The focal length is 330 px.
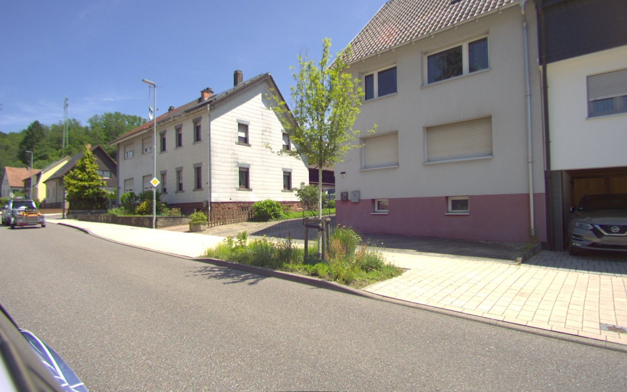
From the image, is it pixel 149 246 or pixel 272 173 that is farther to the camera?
pixel 272 173

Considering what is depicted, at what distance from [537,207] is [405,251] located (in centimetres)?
406

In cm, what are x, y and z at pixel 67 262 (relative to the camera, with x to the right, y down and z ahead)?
(-625, 170, 845)

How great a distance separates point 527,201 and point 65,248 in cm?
1501

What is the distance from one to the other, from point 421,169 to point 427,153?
25.3 inches

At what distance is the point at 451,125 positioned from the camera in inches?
442

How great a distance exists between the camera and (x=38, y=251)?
10.7m

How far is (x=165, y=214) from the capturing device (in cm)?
1967

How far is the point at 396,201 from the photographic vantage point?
481 inches

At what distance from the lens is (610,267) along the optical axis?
22.3ft

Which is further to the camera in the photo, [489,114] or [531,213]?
[489,114]

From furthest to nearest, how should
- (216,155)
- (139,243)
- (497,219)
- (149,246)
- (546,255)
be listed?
(216,155)
(139,243)
(149,246)
(497,219)
(546,255)

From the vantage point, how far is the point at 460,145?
36.2 feet

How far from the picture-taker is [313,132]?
650cm

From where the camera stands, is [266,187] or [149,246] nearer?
[149,246]

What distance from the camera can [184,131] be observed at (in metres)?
22.8

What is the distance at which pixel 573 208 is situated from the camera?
891 centimetres

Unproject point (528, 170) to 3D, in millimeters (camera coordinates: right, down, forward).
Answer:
(6436, -688, 9533)

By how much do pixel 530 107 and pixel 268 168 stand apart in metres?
17.5

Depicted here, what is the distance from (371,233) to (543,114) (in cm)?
669

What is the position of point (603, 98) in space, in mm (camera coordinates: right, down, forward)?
(7993, -2530, 8831)

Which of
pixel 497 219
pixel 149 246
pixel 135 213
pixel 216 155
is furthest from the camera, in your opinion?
pixel 135 213

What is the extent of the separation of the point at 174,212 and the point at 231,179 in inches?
160
